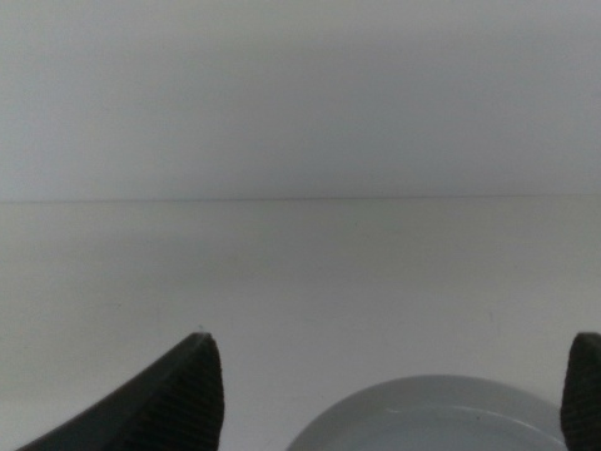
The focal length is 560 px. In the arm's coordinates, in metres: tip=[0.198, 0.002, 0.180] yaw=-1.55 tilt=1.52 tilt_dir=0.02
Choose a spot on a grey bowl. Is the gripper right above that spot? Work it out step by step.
Grey bowl: at (422, 420)
Going straight down, the gripper lands: below the image
Error right in the image ≈ 0.021 m
Error up in the image ≈ 0.173 m
Image right, in the arm's axes = (cos(yaw), sin(yaw)) = (cos(-1.55), sin(-1.55)) = (0.021, -1.000)
Image up, in the arm's axes = (-sin(yaw), cos(yaw)) = (1.000, 0.021)
Move = error right × image right + error up × image up = 0.021 × (0.021, -1.000) + 0.173 × (1.000, 0.021) = (0.173, -0.017) m
New position = tip + move = (0.198, 0.002) + (0.173, -0.017) = (0.371, -0.015) m
Length of the move = √(0.173² + (-0.017)²) = 0.174 m
Lined up (within 0.02 m)? 0.174 ≥ 0.02, so no
